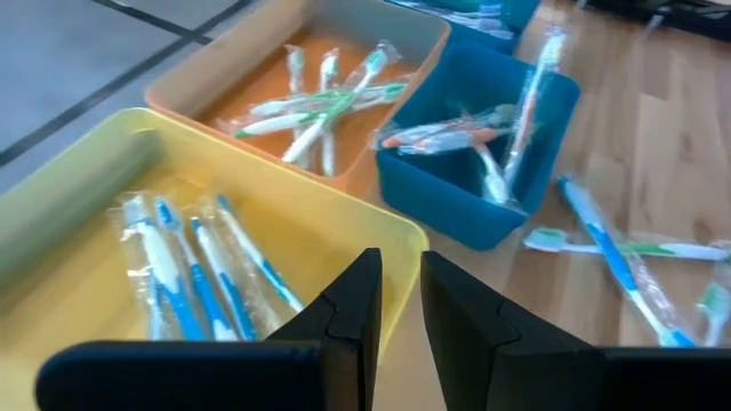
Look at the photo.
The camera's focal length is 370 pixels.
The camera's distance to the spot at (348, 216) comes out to 261 millimeters.
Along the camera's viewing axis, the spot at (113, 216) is 292 millimeters out.
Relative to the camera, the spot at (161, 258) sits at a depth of 262 millimeters.
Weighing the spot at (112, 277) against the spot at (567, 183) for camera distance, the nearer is the spot at (112, 277).
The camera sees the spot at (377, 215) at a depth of 246 millimeters.
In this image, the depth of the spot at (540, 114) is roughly 349 millimeters.
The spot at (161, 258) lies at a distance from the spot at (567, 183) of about 351 millimeters.
